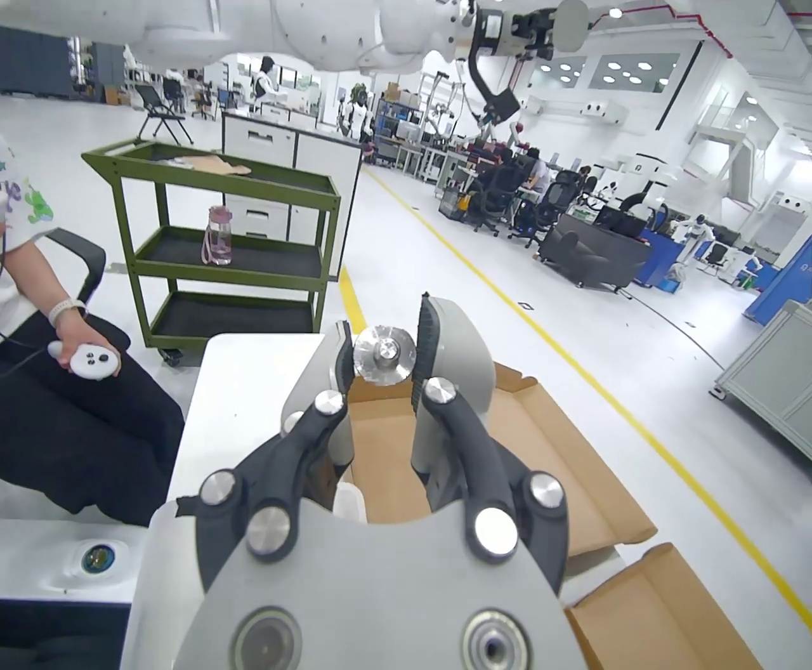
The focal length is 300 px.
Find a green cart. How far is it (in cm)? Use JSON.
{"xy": [187, 320], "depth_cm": 129.3}
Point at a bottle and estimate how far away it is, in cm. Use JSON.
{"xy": [216, 250], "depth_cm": 115.4}
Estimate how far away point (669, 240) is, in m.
3.233
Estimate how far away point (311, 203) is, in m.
0.970
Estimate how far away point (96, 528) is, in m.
0.502
